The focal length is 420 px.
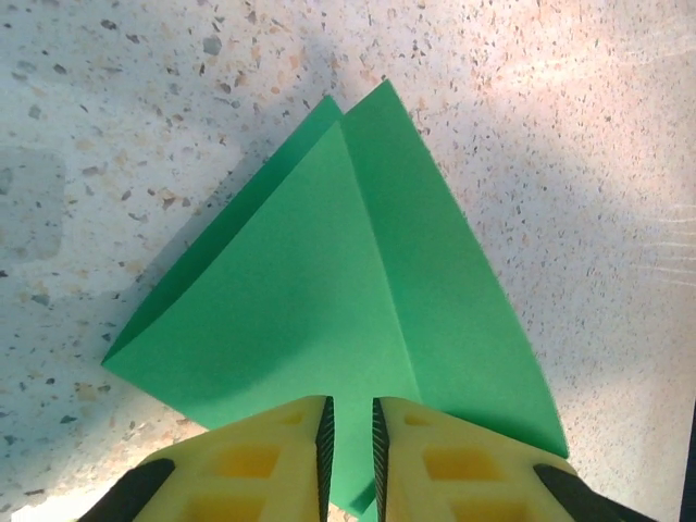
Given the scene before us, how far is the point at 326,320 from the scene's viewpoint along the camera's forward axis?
12.8 cm

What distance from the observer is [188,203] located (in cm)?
10.2

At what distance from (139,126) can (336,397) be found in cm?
9.3

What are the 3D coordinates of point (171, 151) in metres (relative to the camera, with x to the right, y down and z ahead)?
(-0.041, -0.025, 0.098)

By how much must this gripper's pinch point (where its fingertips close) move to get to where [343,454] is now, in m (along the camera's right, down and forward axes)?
(-0.003, 0.028, 0.044)

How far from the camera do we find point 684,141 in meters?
0.382

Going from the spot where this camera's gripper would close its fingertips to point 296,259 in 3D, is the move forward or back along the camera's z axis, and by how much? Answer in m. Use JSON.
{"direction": "forward", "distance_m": 0.027}

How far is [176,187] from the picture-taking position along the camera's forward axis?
100mm

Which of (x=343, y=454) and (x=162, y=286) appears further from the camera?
(x=343, y=454)

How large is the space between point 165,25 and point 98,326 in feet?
0.227

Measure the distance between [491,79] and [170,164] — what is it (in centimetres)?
14.0

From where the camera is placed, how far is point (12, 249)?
0.081m

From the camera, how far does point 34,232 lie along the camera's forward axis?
83 millimetres

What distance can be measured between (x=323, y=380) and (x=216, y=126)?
0.256ft

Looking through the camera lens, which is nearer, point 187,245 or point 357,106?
point 187,245

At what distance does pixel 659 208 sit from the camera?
0.350 meters

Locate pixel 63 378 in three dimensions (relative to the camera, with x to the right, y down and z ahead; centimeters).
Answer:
(-6.0, 2.5, 8.9)

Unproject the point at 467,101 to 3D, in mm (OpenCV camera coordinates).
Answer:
(48, -64, 169)

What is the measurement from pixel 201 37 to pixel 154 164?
33 millimetres

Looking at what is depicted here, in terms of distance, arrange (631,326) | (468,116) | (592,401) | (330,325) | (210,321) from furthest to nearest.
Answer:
1. (631,326)
2. (592,401)
3. (468,116)
4. (330,325)
5. (210,321)

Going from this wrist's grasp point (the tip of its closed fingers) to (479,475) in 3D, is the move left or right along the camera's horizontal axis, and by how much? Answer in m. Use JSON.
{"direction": "right", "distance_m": 0.020}

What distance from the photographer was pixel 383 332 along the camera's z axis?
140mm

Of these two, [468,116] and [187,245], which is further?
[468,116]

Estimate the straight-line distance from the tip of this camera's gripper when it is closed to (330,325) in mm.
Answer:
39

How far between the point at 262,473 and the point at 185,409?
43 mm

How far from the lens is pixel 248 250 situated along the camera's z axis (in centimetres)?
11.1

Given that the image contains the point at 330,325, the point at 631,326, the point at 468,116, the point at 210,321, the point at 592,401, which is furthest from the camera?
the point at 631,326
